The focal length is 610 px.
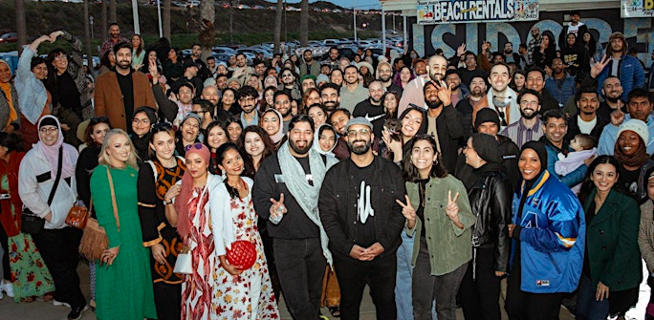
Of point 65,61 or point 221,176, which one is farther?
point 65,61

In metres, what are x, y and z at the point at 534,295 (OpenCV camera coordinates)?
(1.42, 0.92, 4.17)

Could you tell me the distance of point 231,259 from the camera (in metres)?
4.34

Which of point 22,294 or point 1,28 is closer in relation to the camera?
point 22,294

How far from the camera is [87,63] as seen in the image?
29.9 metres

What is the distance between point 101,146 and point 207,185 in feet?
3.99

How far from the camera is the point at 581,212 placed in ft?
13.3

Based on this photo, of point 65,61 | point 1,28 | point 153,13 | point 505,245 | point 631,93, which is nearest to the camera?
point 505,245

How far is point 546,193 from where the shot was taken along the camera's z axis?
407cm

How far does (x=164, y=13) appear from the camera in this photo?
756 inches

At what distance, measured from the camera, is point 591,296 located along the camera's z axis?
13.9ft

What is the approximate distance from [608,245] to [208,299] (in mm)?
2836

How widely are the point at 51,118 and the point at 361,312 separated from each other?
10.6 ft

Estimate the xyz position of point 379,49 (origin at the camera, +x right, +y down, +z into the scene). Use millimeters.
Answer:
(3223, -6859, 37597)

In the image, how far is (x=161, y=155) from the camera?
4.71 m

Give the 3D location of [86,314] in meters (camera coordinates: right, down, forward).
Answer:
(-2.19, 1.41, 5.64)

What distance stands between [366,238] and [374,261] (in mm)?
182

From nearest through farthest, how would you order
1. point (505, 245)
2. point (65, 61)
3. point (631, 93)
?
point (505, 245) < point (631, 93) < point (65, 61)

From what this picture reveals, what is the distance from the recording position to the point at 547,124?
16.8 feet

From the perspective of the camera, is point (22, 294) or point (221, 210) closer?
point (221, 210)

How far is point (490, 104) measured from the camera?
6629mm

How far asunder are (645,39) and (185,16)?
69.8 metres

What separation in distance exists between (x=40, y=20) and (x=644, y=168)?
6725 centimetres
